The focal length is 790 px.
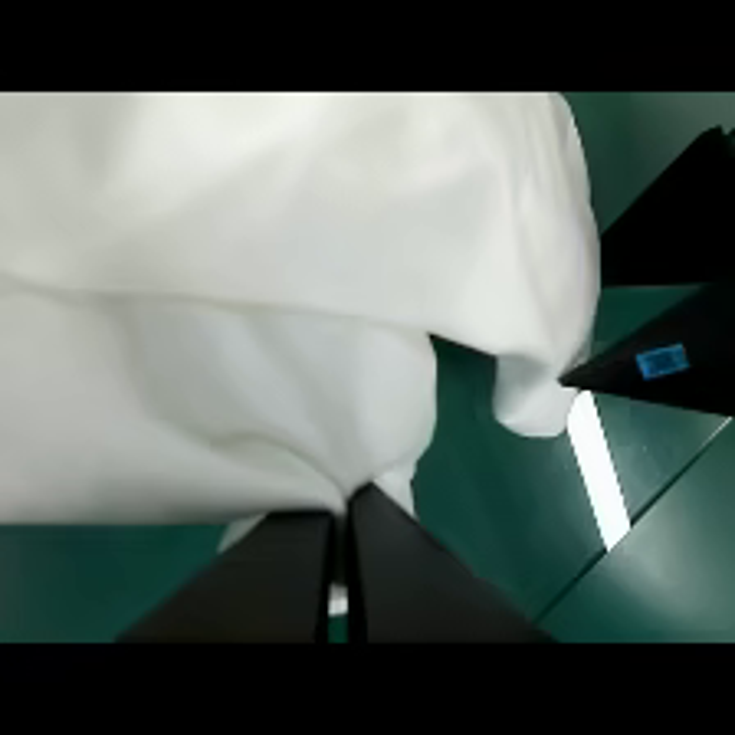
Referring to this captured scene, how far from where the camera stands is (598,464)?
436 mm

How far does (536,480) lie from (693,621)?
18.2cm

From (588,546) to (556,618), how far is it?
0.044 meters

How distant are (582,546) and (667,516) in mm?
72

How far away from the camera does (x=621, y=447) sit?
443 millimetres

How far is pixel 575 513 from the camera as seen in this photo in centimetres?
43.2

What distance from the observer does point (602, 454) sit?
436 mm

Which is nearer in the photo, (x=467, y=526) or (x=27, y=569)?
(x=27, y=569)

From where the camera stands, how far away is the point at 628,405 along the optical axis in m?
0.441

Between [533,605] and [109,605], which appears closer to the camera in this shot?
[109,605]

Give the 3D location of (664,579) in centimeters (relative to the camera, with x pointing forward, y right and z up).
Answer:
(47.9, 19.6, -12.2)

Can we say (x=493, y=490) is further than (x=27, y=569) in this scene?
Yes

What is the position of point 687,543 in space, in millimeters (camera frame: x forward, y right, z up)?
(487, 213, -101)

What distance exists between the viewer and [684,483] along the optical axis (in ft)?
1.563

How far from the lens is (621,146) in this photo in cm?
40.6

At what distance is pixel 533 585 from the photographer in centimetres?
42.2

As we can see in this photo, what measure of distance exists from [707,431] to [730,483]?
0.153 ft

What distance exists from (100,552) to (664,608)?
1.157ft

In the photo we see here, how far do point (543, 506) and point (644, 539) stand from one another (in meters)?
0.091

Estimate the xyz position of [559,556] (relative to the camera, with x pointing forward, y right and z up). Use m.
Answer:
(0.429, 0.118, -0.096)

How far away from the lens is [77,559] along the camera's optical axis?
28.8cm
